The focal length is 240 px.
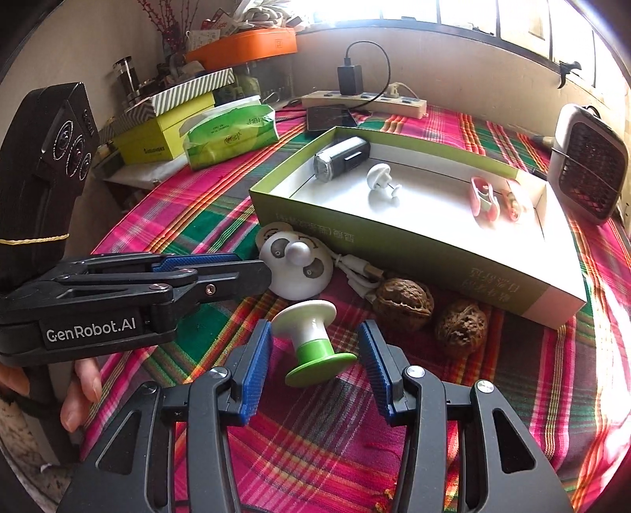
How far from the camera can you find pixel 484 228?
162mm

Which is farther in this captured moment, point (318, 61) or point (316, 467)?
point (318, 61)

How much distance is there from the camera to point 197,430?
4.7 cm

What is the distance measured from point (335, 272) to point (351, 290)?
17mm

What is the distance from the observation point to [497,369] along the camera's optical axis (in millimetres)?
98

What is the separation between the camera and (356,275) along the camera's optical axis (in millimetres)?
145

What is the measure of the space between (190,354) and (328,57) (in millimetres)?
677

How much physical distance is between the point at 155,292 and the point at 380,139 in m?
0.245

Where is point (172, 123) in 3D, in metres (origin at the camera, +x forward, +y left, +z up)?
(0.334, 0.257, 0.258)

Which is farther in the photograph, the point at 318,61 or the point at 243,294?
the point at 318,61

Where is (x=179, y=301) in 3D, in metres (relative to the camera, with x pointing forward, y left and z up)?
(0.076, 0.048, -0.013)

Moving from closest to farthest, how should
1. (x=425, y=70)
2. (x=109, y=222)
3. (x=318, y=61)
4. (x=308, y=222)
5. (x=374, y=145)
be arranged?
(x=308, y=222), (x=374, y=145), (x=425, y=70), (x=318, y=61), (x=109, y=222)

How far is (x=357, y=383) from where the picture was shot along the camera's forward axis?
110 mm

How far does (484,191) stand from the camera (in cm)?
17.1

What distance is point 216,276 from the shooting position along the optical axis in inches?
4.21

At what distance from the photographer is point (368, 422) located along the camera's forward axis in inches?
3.79

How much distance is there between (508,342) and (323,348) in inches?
4.47

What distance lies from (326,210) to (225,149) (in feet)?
0.764

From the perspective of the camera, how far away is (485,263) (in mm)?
103

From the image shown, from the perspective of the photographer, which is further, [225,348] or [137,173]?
[137,173]

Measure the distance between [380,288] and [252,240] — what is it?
0.109m

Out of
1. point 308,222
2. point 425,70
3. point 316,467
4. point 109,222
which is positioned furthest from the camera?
point 109,222

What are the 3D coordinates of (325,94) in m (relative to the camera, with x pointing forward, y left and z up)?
(0.414, -0.024, 0.353)
